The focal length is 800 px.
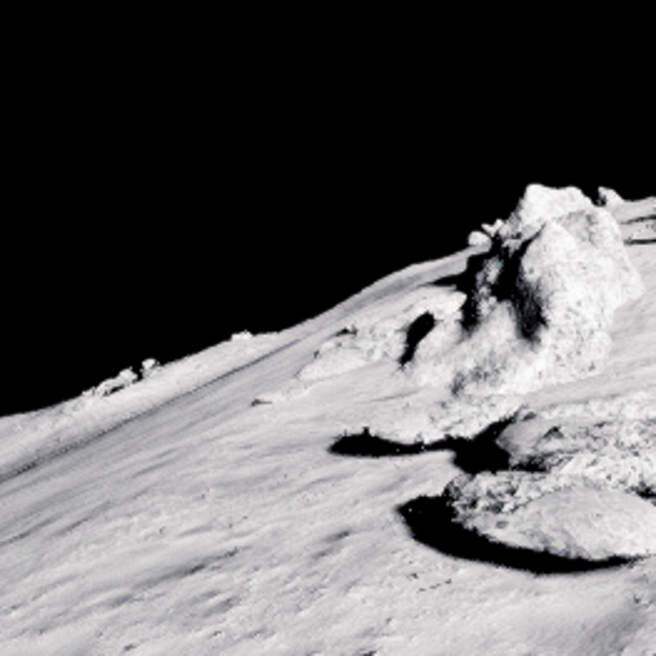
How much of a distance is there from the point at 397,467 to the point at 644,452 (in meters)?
3.21

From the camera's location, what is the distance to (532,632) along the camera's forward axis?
5613mm

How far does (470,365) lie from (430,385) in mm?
786

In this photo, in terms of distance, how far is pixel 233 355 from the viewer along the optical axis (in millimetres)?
51623

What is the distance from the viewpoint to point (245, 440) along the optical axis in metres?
12.6

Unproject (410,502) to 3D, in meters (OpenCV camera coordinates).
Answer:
(0.84, 1.64, 8.51)

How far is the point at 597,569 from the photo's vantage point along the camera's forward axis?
6.32 m

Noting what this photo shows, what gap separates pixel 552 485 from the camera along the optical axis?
6.78m

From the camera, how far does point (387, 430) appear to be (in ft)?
33.3

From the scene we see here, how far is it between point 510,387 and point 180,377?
39567 millimetres

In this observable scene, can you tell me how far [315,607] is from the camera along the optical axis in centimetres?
662

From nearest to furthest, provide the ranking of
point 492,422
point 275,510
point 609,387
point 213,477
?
1. point 275,510
2. point 492,422
3. point 213,477
4. point 609,387

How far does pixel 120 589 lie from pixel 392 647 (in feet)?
10.6

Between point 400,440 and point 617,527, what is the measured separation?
4.29 metres

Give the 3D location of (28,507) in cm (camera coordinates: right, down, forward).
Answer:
(-454, 257, 1318)

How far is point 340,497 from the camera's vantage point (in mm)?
9227

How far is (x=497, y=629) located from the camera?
5.72 meters

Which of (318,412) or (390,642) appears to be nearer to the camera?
(390,642)

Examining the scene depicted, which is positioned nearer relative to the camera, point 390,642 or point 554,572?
point 390,642

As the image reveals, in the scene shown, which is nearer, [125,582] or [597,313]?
[125,582]

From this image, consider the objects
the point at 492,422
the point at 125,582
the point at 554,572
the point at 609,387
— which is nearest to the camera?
the point at 554,572

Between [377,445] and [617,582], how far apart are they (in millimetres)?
5349

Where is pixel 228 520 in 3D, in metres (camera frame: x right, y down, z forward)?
(-1.06, 1.97, 9.35)
